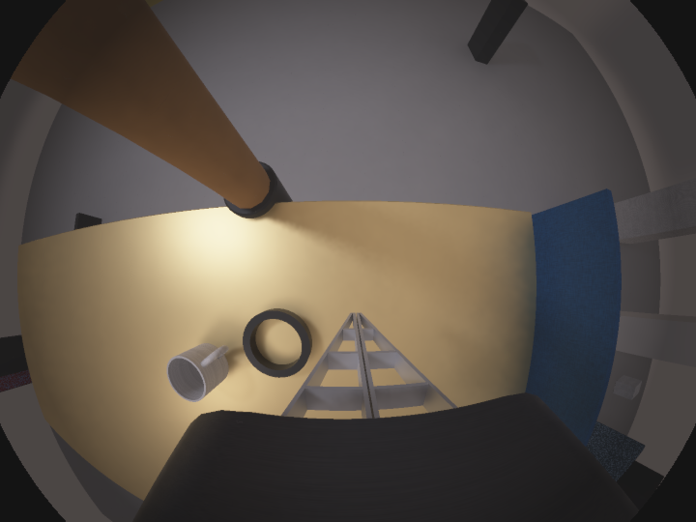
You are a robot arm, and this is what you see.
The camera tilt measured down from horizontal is 86 degrees.
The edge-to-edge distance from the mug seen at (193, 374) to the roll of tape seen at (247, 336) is 2.3cm.
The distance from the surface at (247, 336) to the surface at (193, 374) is 13.7cm.
